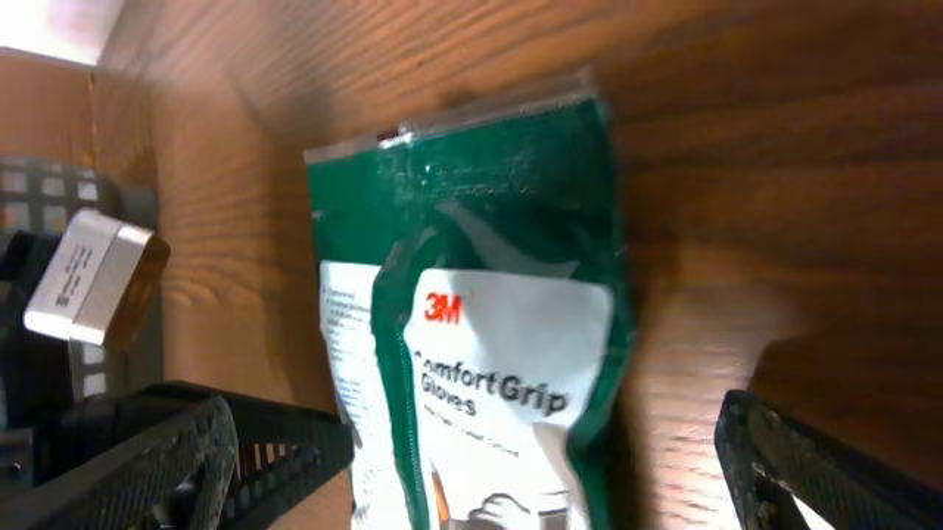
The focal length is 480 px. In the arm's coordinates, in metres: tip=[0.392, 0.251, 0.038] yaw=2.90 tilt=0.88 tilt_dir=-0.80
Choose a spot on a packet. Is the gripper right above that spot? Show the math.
Packet: at (469, 245)
Spot straight below the gripper: (564, 403)
Gap right in the picture ≈ -0.029 m
Gap up in the picture ≈ 0.039 m
Picture right, in the arm's axes = (cos(yaw), sin(yaw)) = (cos(2.90), sin(2.90)) = (-0.971, 0.239)
Picture up, in the arm's axes = (-sin(yaw), cos(yaw)) = (-0.239, -0.971)
Move = gap right × picture right + gap up × picture up = -0.029 × (-0.971, 0.239) + 0.039 × (-0.239, -0.971) = (0.019, -0.045) m
New position = tip + move = (0.392, 0.251) + (0.019, -0.045) = (0.411, 0.206) m
Length of the move = √(0.019² + (-0.045)²) = 0.049 m
Lined up (within 0.02 m)? 0.049 ≥ 0.02, so no
